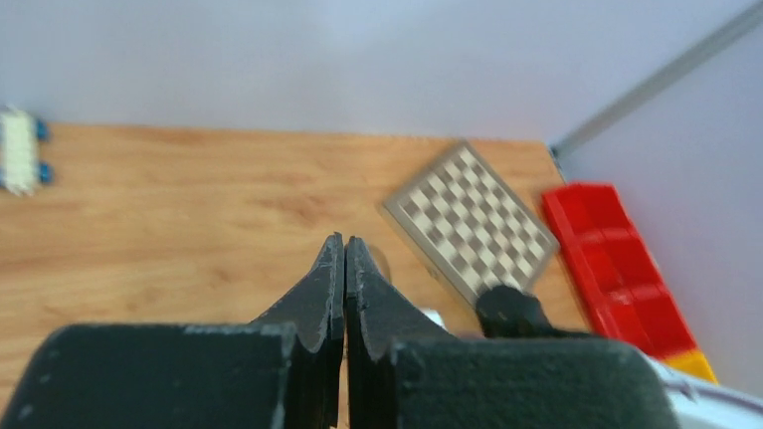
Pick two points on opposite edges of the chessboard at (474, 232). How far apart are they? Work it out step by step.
Real size: about 28.1 cm
Edges: (420, 173), (527, 289)
Size in pixels = sqrt((527 - 420)^2 + (289 - 173)^2) = 158 px
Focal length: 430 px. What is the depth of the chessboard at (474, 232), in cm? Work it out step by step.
Distance = focal length * real size / size in pixels = 430 * 28.1 / 158 = 76.5 cm
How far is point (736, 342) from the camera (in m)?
0.810
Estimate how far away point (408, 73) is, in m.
0.686
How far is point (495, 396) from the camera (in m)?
0.031
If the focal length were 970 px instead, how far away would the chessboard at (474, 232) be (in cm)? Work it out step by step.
Distance = focal length * real size / size in pixels = 970 * 28.1 / 158 = 172.5 cm
